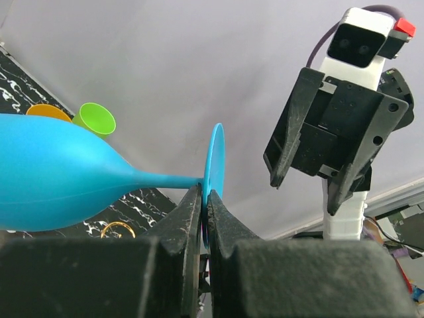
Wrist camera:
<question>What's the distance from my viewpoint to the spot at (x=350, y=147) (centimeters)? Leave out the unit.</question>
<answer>26.4</answer>
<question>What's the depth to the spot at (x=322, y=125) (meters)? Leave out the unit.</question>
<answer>0.268</answer>
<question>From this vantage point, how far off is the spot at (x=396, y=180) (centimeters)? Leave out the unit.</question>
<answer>70.8</answer>
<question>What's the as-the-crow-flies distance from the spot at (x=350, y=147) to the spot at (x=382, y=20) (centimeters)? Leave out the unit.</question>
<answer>11.7</answer>
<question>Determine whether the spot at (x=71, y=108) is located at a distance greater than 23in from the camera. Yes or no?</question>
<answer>Yes</answer>
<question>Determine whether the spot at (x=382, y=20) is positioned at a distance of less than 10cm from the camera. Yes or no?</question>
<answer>No</answer>
